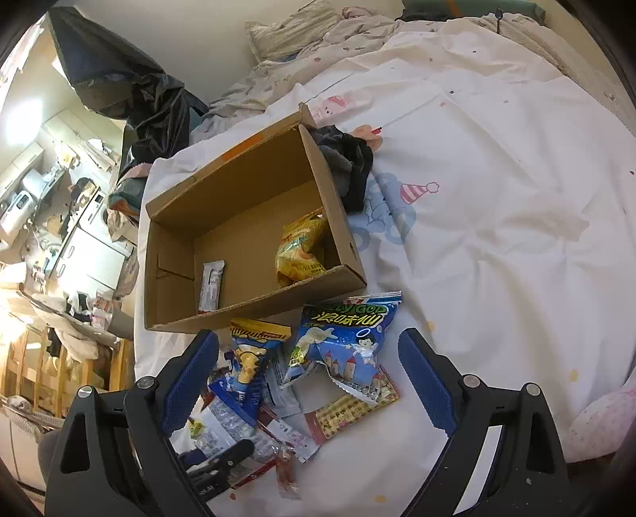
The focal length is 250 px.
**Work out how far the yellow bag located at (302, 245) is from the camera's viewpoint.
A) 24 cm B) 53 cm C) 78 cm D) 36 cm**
A

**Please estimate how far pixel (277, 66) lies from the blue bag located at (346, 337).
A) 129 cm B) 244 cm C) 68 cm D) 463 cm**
A

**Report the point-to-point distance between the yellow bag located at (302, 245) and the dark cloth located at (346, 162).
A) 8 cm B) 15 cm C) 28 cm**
B

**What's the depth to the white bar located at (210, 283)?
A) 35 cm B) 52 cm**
A

